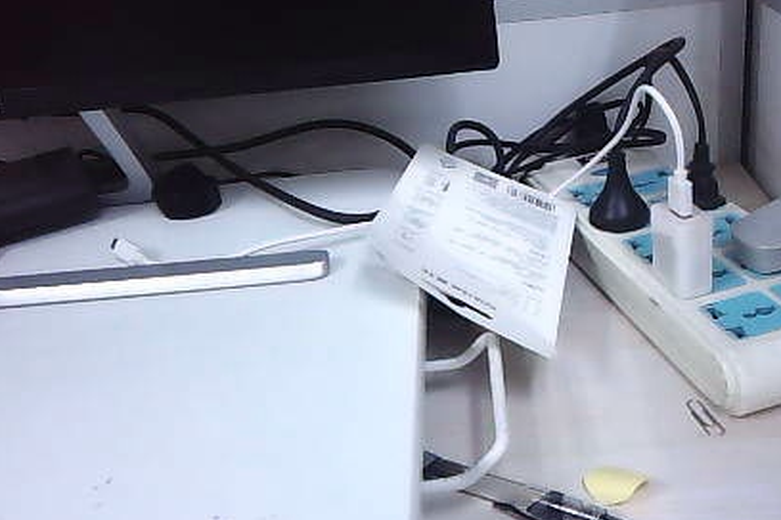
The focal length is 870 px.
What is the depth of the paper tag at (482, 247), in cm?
46.0
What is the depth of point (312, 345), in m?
0.38
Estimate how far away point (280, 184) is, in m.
0.57
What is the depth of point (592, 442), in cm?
39.7
